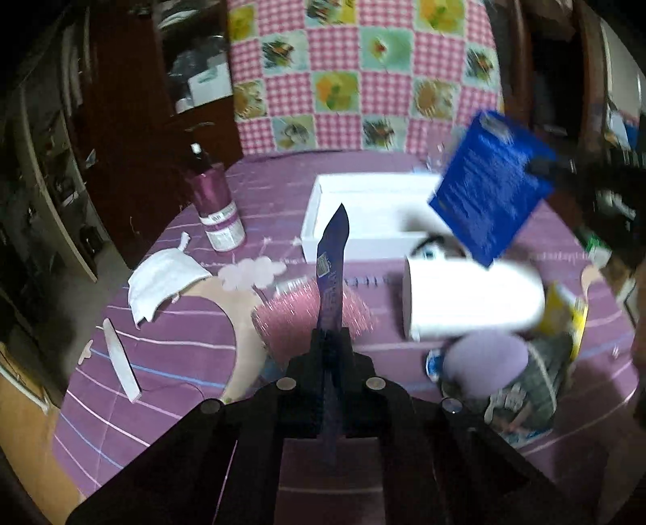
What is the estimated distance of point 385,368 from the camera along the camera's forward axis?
206 mm

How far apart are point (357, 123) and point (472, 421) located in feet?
2.229

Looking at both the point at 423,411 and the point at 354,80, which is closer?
the point at 423,411

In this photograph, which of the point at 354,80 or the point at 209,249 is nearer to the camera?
the point at 209,249

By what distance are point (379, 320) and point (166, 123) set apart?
918 millimetres

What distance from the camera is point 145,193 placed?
83.2 centimetres

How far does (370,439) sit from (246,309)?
190 millimetres

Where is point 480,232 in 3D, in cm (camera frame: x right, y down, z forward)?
(13.6, -3.4, 19.0)

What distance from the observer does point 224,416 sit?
66 millimetres

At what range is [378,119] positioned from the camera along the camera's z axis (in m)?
0.553

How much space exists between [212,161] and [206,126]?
52.4 cm

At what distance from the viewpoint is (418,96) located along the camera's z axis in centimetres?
47.4

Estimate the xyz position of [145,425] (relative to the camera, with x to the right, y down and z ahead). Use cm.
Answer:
(-19.0, 16.0, 16.5)

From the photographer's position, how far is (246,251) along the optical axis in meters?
0.352

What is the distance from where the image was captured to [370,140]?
2.004ft

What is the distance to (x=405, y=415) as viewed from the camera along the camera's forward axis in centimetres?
6.2

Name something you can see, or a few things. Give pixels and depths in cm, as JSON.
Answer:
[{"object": "thin blue packet", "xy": [333, 259], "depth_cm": 16.4}]

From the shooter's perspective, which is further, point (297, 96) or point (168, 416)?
point (297, 96)
